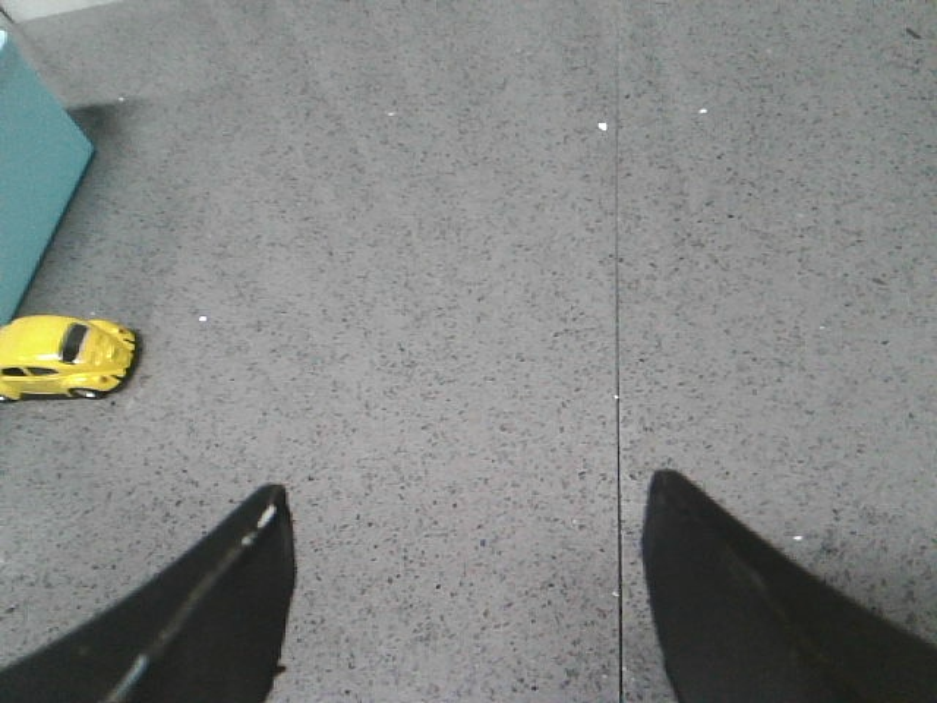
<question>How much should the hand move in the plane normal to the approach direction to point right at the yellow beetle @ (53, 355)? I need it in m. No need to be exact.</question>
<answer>0.24 m left, 0.09 m down.</answer>
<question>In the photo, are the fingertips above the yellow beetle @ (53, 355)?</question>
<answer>No.</answer>
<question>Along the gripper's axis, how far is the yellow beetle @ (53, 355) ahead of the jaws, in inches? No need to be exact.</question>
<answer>About 12 in.</answer>
